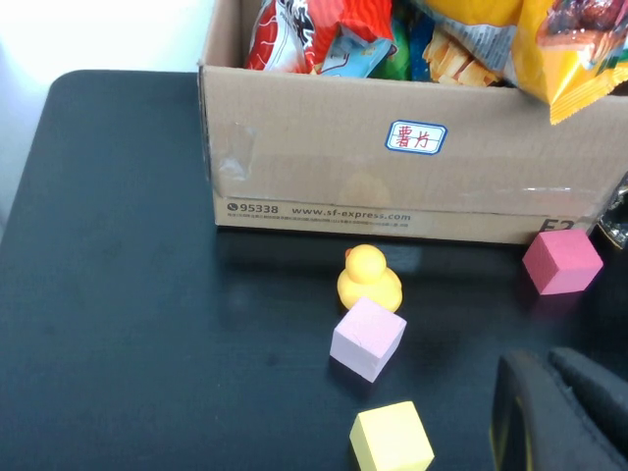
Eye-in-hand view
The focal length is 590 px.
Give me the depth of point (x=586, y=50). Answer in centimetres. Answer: 32.9 centimetres
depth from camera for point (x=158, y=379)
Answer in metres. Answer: 0.407 metres
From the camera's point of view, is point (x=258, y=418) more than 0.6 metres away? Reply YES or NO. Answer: NO
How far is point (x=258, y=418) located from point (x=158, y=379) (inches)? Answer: 2.9 inches
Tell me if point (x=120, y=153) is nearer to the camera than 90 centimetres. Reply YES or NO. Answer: YES
